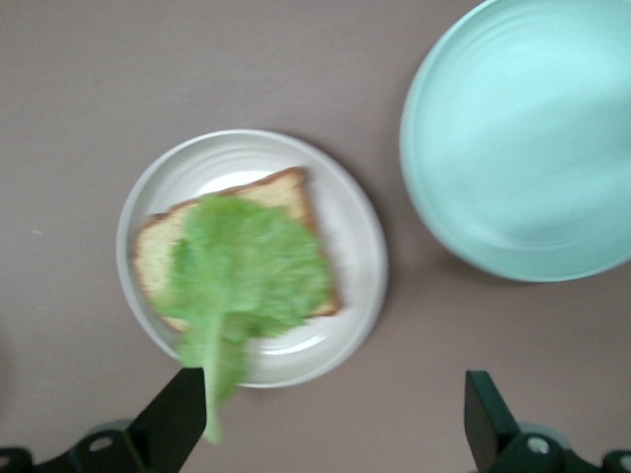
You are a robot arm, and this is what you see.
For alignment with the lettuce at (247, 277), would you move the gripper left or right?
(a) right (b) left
(b) left

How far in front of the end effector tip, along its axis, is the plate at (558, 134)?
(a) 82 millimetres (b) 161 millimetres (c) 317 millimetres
(b) 161 millimetres

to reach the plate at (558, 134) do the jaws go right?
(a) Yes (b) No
(a) Yes

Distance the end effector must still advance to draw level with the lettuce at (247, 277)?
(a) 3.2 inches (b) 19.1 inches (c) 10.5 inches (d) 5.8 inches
(d) 5.8 inches

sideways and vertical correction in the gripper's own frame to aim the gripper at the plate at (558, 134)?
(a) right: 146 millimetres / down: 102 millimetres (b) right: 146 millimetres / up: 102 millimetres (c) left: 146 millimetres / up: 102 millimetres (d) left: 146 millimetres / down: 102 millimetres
(b) right: 146 millimetres / up: 102 millimetres

